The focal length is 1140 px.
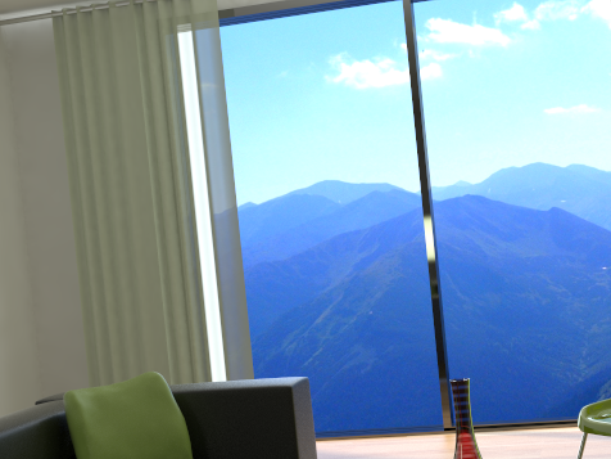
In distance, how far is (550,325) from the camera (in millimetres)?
12145

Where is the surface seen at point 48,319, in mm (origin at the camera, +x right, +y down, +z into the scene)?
(-1537, 538, 6836)

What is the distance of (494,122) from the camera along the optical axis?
12.3 meters

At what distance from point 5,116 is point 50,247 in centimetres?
81

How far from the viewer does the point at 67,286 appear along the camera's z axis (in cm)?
680

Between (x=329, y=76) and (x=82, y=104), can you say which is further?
(x=329, y=76)

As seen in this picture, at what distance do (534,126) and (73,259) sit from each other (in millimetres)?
6726

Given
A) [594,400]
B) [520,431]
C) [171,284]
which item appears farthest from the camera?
[594,400]

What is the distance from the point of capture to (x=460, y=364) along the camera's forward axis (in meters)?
12.3

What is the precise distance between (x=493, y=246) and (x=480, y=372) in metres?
1.38

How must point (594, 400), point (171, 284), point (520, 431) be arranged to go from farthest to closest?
point (594, 400) → point (171, 284) → point (520, 431)

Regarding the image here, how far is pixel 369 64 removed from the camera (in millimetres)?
12461

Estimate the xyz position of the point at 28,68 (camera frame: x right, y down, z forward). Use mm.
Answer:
(-1645, -954, 6846)

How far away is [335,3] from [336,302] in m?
6.40

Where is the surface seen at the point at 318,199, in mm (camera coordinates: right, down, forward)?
(149, -321, 12448)

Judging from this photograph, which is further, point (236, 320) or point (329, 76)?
point (329, 76)

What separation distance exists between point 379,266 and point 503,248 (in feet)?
4.47

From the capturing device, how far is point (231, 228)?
6.39 m

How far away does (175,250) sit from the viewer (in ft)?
21.3

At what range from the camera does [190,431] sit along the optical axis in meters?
4.12

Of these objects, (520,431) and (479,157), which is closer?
(520,431)

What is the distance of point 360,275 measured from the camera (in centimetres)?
1245

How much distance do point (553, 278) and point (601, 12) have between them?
9.33 feet
